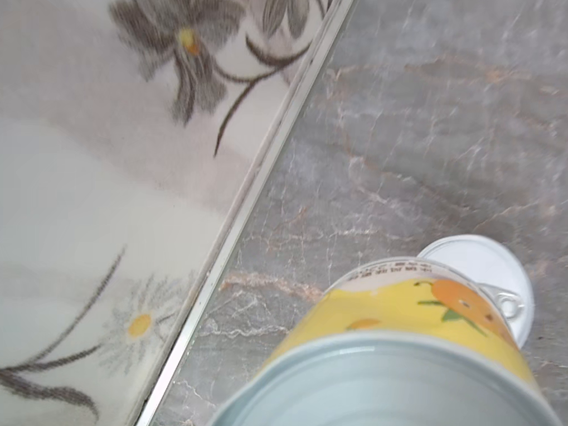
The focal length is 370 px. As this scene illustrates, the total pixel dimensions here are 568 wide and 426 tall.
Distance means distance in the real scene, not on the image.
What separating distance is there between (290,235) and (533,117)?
20.4cm

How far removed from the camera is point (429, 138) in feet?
0.901

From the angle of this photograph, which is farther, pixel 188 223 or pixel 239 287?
pixel 188 223

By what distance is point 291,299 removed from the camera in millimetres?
290

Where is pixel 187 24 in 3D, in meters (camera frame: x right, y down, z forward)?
(-0.052, -0.104, 0.259)

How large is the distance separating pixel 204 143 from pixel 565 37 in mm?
284

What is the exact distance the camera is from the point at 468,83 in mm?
272

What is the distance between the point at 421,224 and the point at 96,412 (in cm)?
28.8

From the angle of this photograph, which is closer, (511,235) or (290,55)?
(511,235)

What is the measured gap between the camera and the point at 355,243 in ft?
0.920

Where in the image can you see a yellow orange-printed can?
[410, 315]

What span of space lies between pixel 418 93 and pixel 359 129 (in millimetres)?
53

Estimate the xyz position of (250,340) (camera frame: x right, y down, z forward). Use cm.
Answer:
(-2.3, 9.2, 29.5)

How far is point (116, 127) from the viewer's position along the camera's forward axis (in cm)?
25.0

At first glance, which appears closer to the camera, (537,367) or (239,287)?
(537,367)

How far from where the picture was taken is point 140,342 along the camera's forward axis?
338mm

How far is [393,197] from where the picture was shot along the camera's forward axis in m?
0.276

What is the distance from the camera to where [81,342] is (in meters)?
0.292
